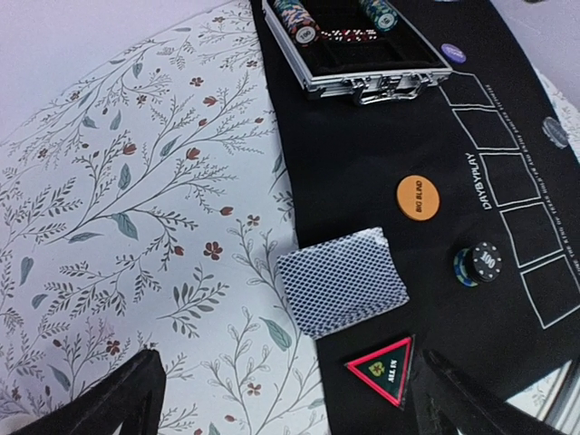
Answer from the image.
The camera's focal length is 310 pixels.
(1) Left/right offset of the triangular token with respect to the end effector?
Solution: 8.1 cm right.
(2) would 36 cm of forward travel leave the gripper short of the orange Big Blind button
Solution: No.
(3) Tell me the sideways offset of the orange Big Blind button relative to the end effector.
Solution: 13.3 cm right.
